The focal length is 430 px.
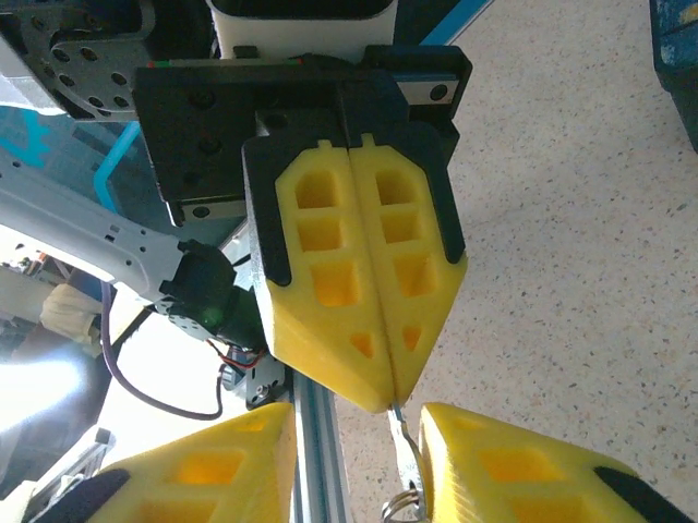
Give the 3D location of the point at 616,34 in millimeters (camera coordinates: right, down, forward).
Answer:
(222, -194, 353)

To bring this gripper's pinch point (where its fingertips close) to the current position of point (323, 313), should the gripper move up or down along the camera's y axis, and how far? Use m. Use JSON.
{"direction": "up", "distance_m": 0.024}

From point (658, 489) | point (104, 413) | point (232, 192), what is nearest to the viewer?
point (232, 192)

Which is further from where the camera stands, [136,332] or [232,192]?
[136,332]

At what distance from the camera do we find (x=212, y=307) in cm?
44.2

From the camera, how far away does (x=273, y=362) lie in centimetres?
47.6

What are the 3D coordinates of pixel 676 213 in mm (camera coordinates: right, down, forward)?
(195, -32, 253)

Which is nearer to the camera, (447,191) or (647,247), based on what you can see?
(447,191)

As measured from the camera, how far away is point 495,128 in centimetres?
40.7

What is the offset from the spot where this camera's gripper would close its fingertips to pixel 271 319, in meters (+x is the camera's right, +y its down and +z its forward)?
(-0.020, -0.022, 0.005)

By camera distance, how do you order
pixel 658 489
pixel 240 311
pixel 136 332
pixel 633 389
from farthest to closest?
pixel 136 332, pixel 240 311, pixel 633 389, pixel 658 489

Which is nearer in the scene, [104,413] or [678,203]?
[678,203]

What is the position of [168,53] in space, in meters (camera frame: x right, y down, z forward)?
(-0.077, -0.090, 0.180)

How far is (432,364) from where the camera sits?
1.082ft

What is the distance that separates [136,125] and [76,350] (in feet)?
9.225

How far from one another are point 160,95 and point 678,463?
261 millimetres

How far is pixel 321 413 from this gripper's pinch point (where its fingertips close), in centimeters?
31.9

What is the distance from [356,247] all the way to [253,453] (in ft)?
0.164

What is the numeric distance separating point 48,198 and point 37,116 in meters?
0.361

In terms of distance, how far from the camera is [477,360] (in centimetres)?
30.3

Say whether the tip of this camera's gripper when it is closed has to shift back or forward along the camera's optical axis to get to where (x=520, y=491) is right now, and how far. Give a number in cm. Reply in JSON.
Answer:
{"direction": "back", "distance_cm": 3.5}

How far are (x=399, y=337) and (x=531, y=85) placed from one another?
15.26 inches

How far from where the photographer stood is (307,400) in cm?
41.7

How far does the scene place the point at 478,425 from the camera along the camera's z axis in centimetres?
7.7

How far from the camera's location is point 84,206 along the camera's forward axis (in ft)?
1.250

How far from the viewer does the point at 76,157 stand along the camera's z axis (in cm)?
66.6

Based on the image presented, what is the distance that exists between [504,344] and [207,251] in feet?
1.036
